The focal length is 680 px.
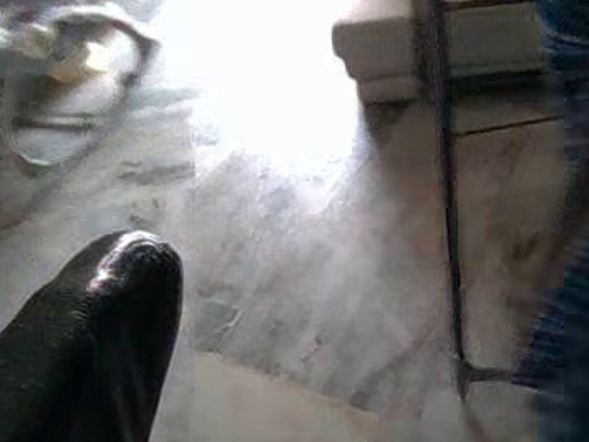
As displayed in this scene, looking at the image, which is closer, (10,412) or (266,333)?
(10,412)

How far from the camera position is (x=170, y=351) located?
0.095 metres

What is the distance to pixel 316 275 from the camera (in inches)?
40.44

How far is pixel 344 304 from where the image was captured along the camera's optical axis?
0.969m

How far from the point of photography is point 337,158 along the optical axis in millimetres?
1241

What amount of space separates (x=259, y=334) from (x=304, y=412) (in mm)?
148

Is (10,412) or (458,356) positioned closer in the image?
(10,412)

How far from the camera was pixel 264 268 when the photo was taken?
1059mm

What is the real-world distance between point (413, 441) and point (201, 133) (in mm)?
812

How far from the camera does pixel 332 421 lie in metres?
0.834

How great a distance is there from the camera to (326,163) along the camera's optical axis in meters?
1.238

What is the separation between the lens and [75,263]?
87 mm

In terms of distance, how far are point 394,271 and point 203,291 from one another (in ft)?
0.964

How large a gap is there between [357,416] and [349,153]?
1.821 feet

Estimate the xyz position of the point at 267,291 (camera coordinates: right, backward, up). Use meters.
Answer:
(-0.038, -1.020, -0.107)

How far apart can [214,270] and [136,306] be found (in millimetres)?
1005

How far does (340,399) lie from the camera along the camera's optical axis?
2.807ft

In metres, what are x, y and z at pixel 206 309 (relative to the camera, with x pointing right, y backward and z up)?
(-0.129, -1.015, -0.133)

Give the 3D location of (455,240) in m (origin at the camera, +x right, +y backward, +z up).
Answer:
(0.185, -0.760, -0.022)
